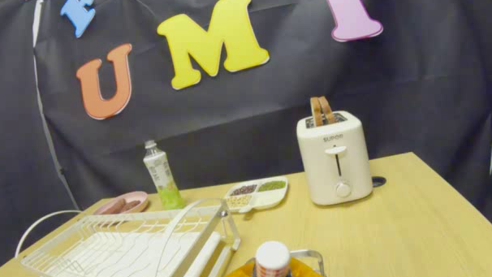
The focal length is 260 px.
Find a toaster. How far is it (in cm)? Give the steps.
Position in the image: (332, 143)
Edges: (303, 164), (366, 151)
Span in pixels = √((366 - 303)² + (164 - 151)²) = 64 px
True span ≈ 11.7 cm
Distance = focal length × true span / span in pixels = 260 × 11.7 / 64 = 47.5 cm
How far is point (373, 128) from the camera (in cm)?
71.0
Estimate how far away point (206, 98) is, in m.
0.748
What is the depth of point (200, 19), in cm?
66.5
